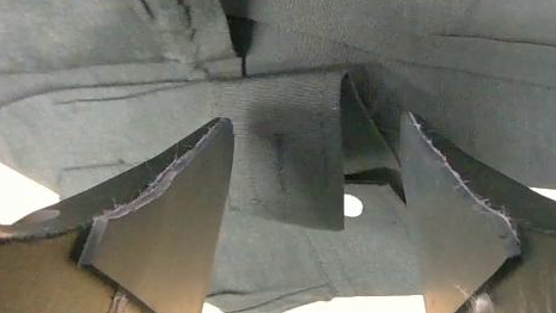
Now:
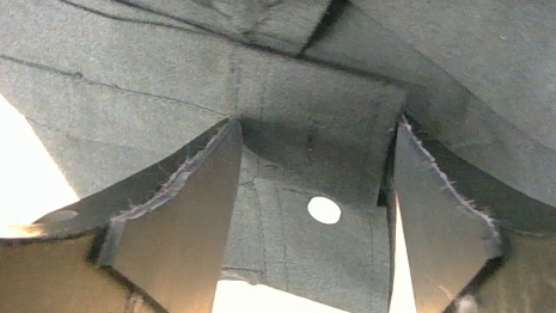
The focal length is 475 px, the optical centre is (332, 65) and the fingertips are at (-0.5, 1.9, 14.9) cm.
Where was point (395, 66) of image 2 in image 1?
[314, 56]
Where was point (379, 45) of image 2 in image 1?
[293, 45]
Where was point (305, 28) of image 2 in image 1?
[224, 39]
